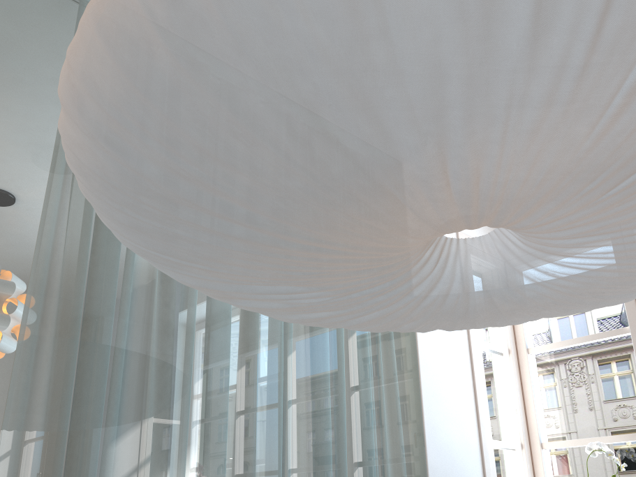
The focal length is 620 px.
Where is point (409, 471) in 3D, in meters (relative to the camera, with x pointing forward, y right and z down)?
(2.58, 0.39, 1.00)

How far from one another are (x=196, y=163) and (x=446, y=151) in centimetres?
34

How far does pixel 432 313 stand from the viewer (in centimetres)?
137

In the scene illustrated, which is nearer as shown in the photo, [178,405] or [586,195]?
[586,195]

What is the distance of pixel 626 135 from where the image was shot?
0.78 meters

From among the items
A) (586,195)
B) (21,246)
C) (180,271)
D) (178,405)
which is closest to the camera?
(586,195)

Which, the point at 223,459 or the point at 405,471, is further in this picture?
the point at 405,471

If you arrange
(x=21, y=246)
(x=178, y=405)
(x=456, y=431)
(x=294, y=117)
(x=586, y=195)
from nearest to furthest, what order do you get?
(x=294, y=117), (x=586, y=195), (x=21, y=246), (x=178, y=405), (x=456, y=431)

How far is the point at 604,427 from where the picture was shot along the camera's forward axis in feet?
185

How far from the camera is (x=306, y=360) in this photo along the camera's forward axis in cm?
237

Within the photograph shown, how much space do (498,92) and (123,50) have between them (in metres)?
0.45

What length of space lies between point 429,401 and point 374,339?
0.44 meters

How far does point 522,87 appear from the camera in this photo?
0.71 meters

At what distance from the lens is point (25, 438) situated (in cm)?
157

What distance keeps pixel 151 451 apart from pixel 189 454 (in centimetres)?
13

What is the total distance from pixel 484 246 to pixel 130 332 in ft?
3.81

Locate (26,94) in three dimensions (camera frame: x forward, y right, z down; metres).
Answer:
(1.92, -0.89, -0.44)

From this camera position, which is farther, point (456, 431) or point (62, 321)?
point (456, 431)

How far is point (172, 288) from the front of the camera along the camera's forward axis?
2051mm

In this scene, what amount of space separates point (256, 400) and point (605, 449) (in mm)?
1832

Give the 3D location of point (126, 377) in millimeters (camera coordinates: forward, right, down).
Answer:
(1830, -578, 419)

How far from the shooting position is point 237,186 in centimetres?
90

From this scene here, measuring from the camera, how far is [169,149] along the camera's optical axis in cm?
87
